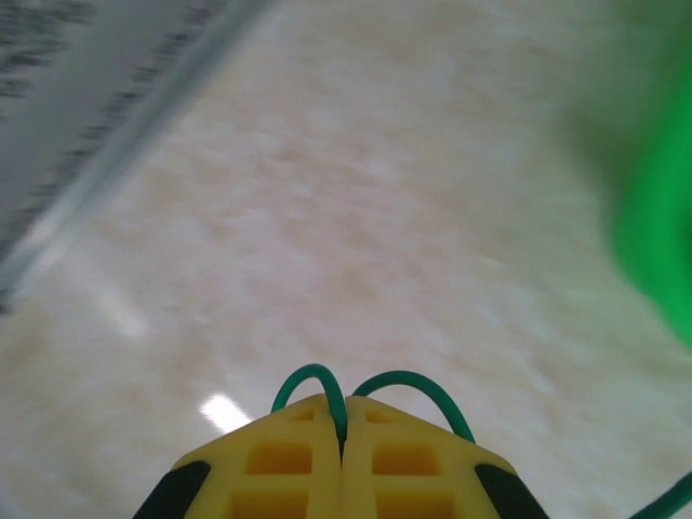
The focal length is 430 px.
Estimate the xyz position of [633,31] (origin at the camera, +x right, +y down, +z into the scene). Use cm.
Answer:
(18.4, -14.4, 26.3)

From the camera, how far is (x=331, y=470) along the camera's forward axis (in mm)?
63

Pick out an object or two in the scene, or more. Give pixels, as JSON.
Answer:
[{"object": "green cable", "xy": [416, 381]}]

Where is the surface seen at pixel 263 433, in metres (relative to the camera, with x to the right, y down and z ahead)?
(-0.013, 0.030, 0.074)

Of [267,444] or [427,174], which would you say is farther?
[427,174]

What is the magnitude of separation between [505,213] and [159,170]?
22.7 centimetres

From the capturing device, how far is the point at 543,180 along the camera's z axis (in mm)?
264

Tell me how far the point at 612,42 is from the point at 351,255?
0.693 feet

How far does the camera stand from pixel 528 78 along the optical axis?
0.876ft

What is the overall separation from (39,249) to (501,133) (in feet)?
1.058

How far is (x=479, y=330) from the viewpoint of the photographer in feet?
0.867

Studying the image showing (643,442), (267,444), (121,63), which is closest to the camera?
(267,444)

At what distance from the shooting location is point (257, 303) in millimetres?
275

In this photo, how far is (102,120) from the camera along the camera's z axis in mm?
306

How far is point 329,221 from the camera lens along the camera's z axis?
0.897 ft

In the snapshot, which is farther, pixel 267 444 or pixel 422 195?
pixel 422 195

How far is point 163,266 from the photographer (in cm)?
28.1

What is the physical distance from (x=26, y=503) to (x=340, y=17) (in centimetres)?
38.5
